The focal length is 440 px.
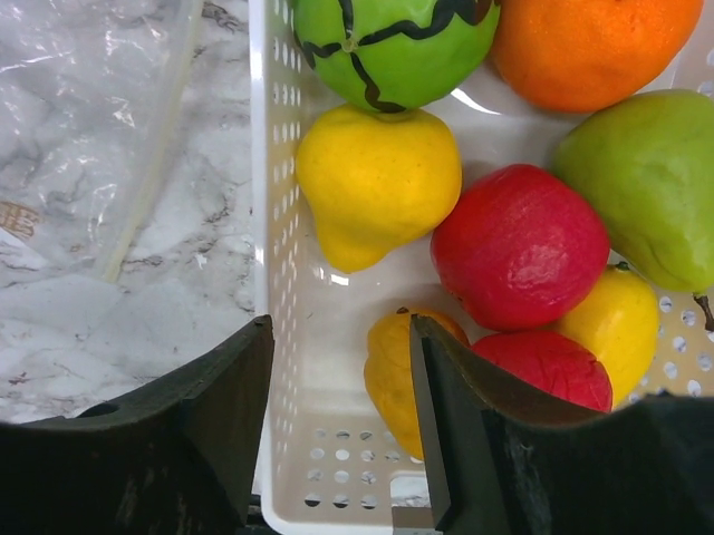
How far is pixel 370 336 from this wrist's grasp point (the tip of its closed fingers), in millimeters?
92

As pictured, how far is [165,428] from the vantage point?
0.222 feet

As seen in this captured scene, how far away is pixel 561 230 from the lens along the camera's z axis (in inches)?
6.95

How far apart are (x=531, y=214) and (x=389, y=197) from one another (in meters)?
0.06

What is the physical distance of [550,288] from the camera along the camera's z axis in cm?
18.1

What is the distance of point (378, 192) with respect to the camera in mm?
176

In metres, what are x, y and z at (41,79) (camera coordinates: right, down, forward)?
(-0.164, -0.099, 0.223)

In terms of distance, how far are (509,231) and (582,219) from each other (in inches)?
1.21

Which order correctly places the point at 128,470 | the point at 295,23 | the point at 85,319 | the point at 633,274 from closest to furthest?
the point at 128,470
the point at 295,23
the point at 633,274
the point at 85,319

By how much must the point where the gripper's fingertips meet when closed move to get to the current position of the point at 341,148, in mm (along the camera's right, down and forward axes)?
(-2, -69, 28)

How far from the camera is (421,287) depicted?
263mm

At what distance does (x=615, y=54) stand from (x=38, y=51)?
0.27 m

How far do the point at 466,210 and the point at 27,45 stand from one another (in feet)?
0.76

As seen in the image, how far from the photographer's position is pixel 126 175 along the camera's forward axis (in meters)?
0.24

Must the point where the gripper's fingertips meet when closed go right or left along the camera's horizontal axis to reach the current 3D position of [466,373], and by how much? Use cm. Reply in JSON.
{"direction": "right", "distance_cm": 2.8}

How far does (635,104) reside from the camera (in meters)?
0.18

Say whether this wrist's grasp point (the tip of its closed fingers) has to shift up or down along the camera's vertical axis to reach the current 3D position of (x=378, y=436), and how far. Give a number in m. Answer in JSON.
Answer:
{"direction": "down", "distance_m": 0.084}

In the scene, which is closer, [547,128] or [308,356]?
[547,128]

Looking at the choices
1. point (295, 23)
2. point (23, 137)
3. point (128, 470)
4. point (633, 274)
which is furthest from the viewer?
point (23, 137)

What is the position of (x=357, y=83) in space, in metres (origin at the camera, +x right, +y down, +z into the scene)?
(-0.001, -0.070, 0.162)

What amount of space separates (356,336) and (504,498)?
0.710 feet

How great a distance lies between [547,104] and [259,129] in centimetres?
12.2

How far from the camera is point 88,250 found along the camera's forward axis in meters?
0.25

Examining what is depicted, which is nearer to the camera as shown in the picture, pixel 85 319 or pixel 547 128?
pixel 547 128

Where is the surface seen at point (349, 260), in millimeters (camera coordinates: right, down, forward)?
(-5, -5, 220)

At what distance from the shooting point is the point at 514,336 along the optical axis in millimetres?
191
